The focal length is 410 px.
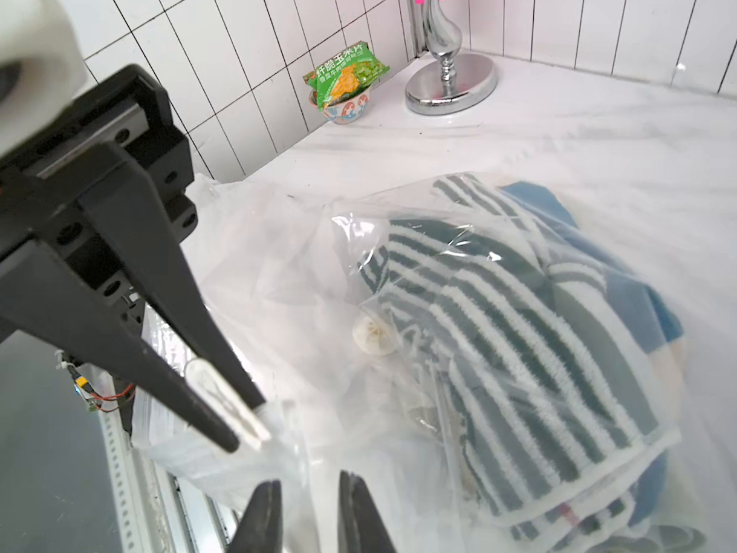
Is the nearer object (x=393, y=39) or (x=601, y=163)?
(x=601, y=163)

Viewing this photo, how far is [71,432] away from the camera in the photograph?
450 mm

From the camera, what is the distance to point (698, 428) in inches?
13.39

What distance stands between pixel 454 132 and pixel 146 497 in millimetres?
611

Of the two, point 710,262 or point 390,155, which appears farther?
point 390,155

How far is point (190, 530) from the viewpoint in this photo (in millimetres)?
359

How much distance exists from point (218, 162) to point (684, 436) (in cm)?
73.2

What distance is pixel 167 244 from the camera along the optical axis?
0.112 meters

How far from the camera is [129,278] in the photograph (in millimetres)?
115

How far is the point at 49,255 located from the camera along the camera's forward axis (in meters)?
0.094

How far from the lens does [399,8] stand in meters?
0.851

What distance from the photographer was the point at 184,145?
136 mm

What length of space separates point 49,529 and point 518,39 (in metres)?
0.940

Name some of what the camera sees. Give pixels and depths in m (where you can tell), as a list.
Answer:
- crinkly transparent vacuum bag (282, 284)
- green-striped folded towel (526, 334): 0.286 m

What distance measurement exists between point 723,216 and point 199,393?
52.7 centimetres

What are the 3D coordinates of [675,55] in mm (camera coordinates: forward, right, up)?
(594, 393, 269)

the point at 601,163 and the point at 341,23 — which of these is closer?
the point at 601,163

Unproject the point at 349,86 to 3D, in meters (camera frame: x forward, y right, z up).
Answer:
(0.695, -0.038, 0.305)
